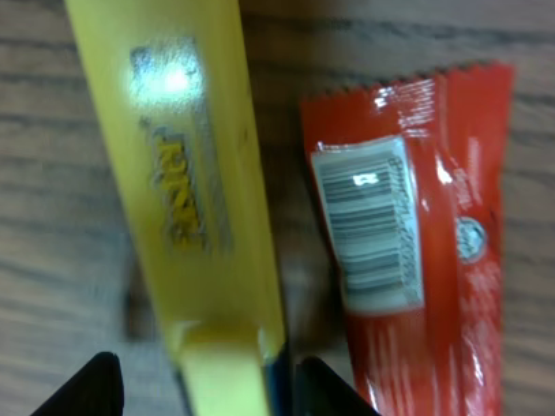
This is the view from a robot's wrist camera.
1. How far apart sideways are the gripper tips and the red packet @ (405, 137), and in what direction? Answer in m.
That's 0.033 m right.
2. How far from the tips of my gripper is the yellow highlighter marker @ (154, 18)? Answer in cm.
Approximately 7.1 cm.
